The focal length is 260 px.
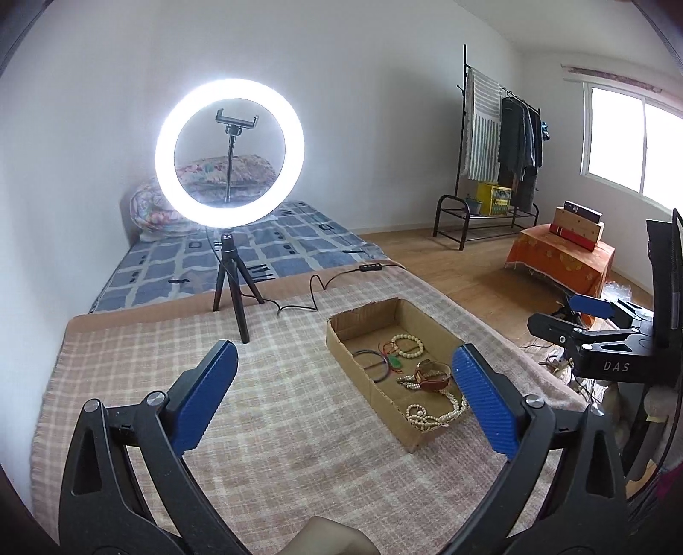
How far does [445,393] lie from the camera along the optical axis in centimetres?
35.4

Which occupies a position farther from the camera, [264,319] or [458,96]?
[458,96]

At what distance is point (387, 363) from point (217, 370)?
0.376m

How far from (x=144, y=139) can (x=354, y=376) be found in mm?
1663

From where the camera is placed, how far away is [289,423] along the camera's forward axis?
31.8 centimetres

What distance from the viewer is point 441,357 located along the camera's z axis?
42.9cm

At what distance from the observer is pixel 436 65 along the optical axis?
1673mm

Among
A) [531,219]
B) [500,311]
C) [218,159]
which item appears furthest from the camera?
[531,219]

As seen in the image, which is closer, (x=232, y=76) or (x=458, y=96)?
(x=232, y=76)

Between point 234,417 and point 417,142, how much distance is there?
2194mm

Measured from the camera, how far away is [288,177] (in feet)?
1.426

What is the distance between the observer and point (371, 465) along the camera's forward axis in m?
0.263

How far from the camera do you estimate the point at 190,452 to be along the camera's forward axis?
24.5cm

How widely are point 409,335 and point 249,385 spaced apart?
305 mm

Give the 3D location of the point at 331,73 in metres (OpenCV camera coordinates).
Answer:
(-0.073, -1.317, 1.418)

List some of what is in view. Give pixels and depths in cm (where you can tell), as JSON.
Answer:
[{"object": "cream bead bracelet", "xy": [408, 346]}, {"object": "brown strap watch", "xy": [433, 380], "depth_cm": 35.6}, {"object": "lit ring light", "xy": [231, 152]}, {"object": "pearl necklace", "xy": [424, 416]}, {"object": "shallow cardboard box", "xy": [342, 342]}, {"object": "dark bangle", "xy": [372, 367]}]

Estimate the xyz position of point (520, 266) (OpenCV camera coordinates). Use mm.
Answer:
(1207, -21, 1493)

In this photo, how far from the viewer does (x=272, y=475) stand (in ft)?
0.793
